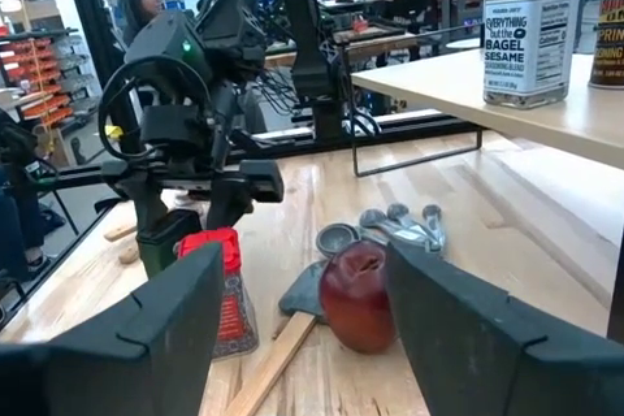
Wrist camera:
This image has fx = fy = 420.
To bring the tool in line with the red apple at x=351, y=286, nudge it right.
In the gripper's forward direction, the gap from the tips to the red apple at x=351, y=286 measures 14.3 cm.
